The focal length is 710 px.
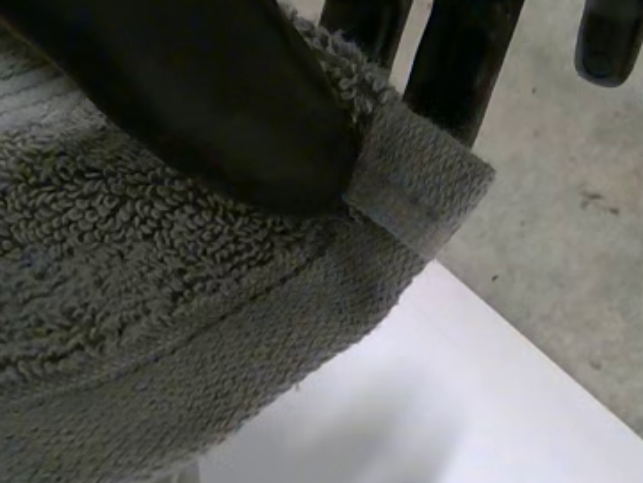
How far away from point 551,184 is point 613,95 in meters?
0.073

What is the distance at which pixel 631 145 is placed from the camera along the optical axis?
0.463 meters

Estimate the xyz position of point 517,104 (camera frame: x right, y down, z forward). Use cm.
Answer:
(13.9, -9.7, 48.7)

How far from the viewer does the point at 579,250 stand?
48.3 centimetres

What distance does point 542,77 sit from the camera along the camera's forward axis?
0.479m

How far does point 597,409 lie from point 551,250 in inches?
4.60

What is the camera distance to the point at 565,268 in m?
0.488

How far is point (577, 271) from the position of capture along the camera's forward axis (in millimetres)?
485

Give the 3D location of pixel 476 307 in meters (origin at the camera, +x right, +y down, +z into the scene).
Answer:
(0.110, 0.047, 0.486)

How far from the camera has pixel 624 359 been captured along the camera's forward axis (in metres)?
0.480

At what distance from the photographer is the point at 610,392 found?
1.594ft

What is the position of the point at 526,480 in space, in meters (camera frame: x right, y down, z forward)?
(0.097, 0.114, 0.322)

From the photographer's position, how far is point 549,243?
1.609ft

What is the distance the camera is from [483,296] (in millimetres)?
511
